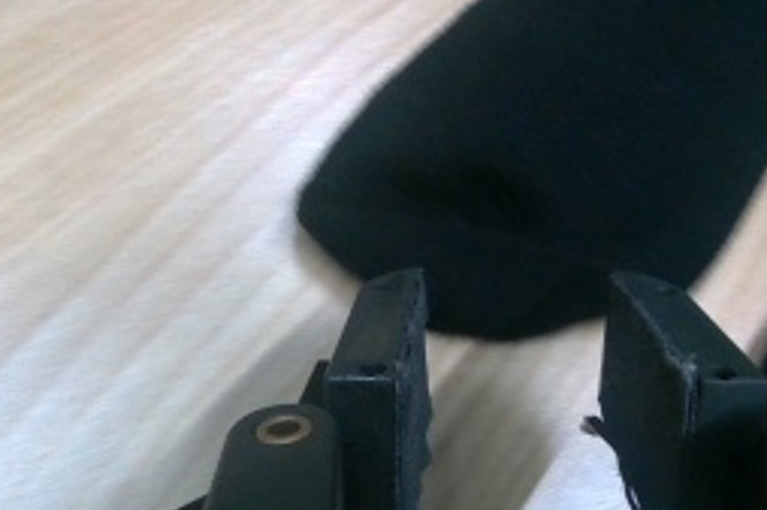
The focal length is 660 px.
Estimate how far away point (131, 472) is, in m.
0.10
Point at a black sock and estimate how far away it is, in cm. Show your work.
Location: (548, 161)
Edges: (480, 2), (746, 195)
Apparent size = sqrt((746 - 480)**2 + (195 - 2)**2) = 329 px
Real size ~ 7.8 cm
Distance = focal length * real size / apparent size = 660 * 7.8 / 329 = 15.6 cm
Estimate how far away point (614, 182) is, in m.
0.14
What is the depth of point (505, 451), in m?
0.12
